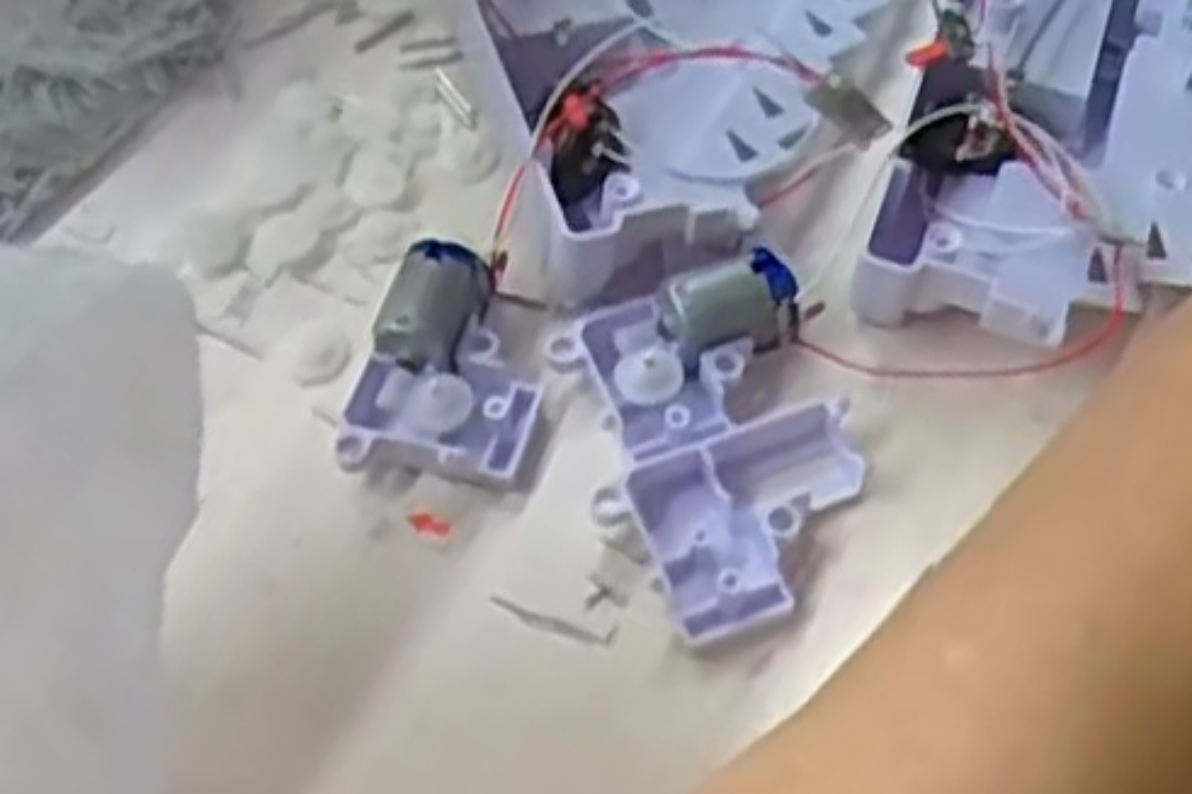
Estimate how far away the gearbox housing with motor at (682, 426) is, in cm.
31.3
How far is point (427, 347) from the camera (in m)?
0.32
